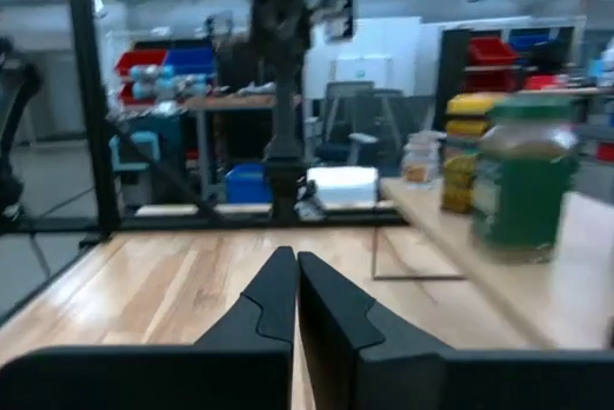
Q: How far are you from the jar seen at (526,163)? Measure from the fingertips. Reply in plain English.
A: Straight-line range from the fingertips to the jar seen at (526,163): 20.6 cm.
